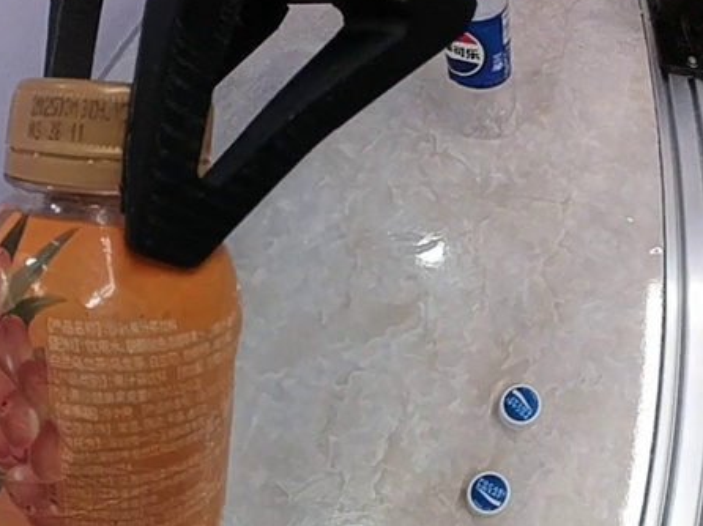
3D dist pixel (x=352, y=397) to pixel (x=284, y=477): 7.8 cm
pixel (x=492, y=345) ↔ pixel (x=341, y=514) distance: 16.4 cm
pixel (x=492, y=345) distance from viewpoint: 40.2 cm
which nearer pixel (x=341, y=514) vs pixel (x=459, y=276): pixel (x=341, y=514)
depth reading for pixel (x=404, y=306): 43.5 cm
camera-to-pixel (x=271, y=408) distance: 41.3 cm
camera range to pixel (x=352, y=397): 40.5 cm
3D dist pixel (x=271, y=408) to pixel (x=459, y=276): 18.0 cm
